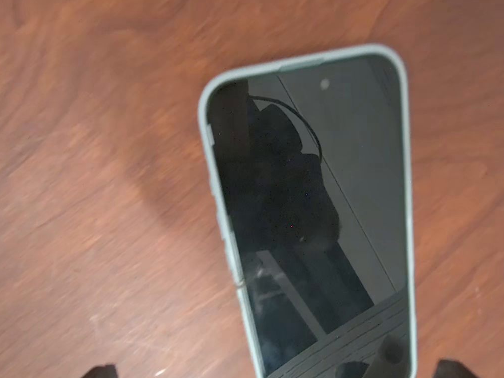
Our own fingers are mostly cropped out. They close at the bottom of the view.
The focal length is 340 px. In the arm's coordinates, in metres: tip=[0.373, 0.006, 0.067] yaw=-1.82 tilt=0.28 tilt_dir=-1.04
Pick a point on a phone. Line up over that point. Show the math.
Phone: at (308, 233)
Spot straight below the gripper: (258, 283)
Gap right in the image ≈ 0.021 m
Gap up in the image ≈ 0.018 m
Image right, in the arm's axes = (cos(yaw), sin(yaw)) = (cos(-1.82), sin(-1.82)) = (-0.247, -0.969)
Image up, in the arm's axes = (-sin(yaw), cos(yaw)) = (0.969, -0.247)
Move = gap right × image right + gap up × image up = 0.021 × (-0.247, -0.969) + 0.018 × (0.969, -0.247) = (0.012, -0.025) m
Goal = tip + move = (0.373, 0.006) + (0.012, -0.025) = (0.385, -0.019) m
Length of the move = √(0.012² + (-0.025)²) = 0.028 m
Lined up already (within 0.02 m)? 0.028 ≥ 0.02, so no
